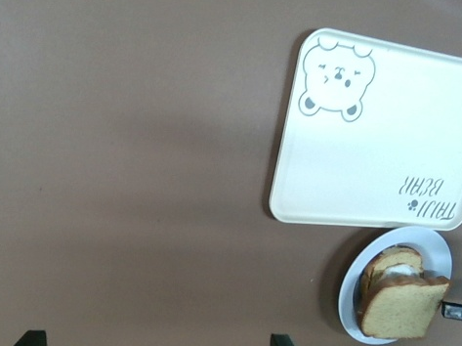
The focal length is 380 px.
Toward the plate near [421, 238], the slice near [401, 303] must move in the image in this vertical direction: up.
The direction the plate near [421, 238] must move sideways to be horizontally centred in the image is left.
